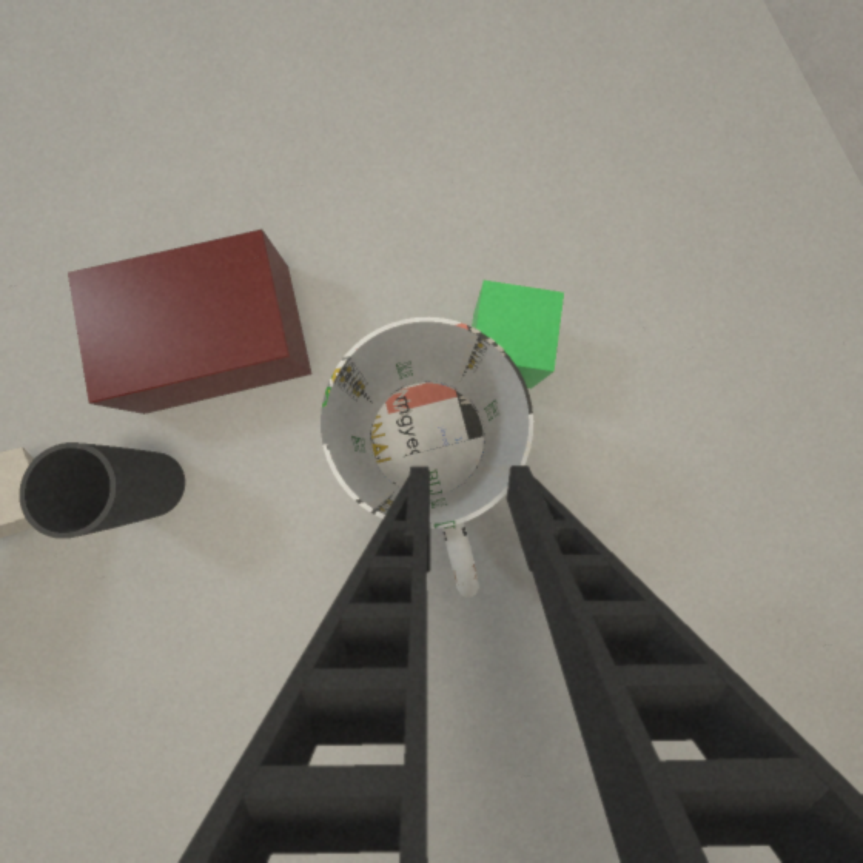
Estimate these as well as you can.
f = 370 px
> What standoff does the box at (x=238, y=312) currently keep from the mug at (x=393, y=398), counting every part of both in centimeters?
5
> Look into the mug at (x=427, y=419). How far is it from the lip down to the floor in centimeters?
9
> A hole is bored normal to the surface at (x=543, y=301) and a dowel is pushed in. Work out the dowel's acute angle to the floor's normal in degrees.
0
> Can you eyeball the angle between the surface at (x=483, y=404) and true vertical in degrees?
6
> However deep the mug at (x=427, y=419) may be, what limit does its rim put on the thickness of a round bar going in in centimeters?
8
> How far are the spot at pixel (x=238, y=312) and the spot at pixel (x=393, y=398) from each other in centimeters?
10
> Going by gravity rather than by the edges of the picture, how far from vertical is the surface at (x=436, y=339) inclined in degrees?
1
